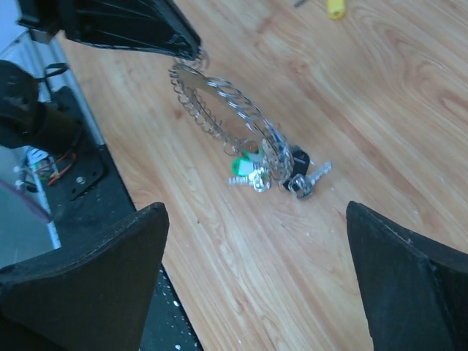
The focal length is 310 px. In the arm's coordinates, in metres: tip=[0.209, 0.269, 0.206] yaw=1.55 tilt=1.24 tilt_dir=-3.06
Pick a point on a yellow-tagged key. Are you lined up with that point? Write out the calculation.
Yellow-tagged key: pixel (337, 14)
Where the gripper would land if lowered vertically: (309, 252)
Gap right in the image ≈ 0.054 m
Gap up in the image ≈ 0.284 m
Image right, in the arm's axes = (cos(yaw), sin(yaw)) = (cos(1.55), sin(1.55)) = (0.021, 1.000)
Image up, in the arm's axes = (-sin(yaw), cos(yaw)) = (-1.000, 0.021)
Move = gap right × image right + gap up × image up = 0.054 × (0.021, 1.000) + 0.284 × (-1.000, 0.021) = (-0.283, 0.060) m
Goal = tip + move = (0.209, 0.269) + (-0.283, 0.060) = (-0.074, 0.329) m
Distance to move = √((-0.283)² + 0.060²) = 0.289 m
Lined up (within 0.02 m)? 0.289 ≥ 0.02, so no
